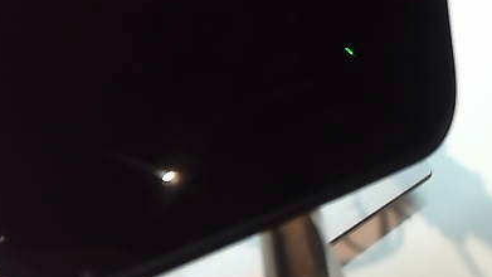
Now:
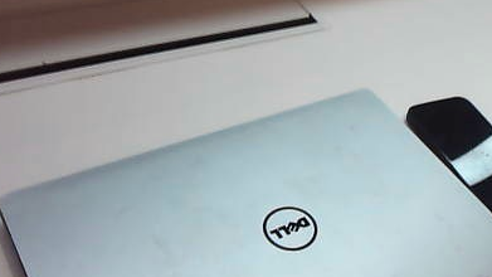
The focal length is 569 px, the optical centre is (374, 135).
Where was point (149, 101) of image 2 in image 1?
out of view
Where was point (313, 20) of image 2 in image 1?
out of view
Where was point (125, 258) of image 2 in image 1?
out of view
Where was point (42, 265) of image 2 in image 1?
out of view
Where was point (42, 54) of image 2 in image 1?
out of view
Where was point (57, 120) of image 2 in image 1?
out of view
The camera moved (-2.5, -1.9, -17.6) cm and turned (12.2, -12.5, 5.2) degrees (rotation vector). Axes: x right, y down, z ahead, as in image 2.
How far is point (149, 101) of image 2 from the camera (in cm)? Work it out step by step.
Same point in image 1: out of view, so can't triangulate
Depth ≈ 51.1 cm
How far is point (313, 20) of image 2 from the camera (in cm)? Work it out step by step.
Same point in image 1: out of view, so can't triangulate
Depth ≈ 67.2 cm
